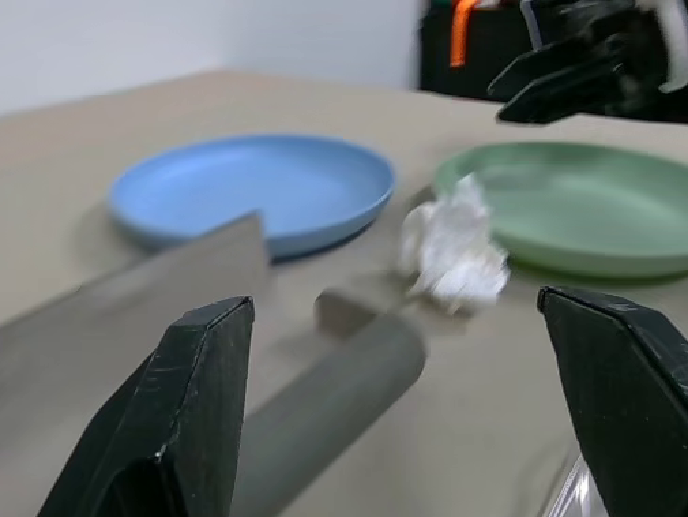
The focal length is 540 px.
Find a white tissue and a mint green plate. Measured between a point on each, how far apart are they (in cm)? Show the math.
White tissue: pixel (447, 247), depth ≈ 28.1 cm
Mint green plate: pixel (581, 208), depth ≈ 37.5 cm
Difference in the image plane ≈ 11.6 cm
Depth difference = 37.5 - 28.1 = 9.4 cm
Distance = sqrt(difference in the image plane^2 + depth difference^2) = sqrt(11.6^2 + 9.4^2) = 14.9 cm
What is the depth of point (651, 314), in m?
0.080
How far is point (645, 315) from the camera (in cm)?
7.9
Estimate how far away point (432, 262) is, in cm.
27.8
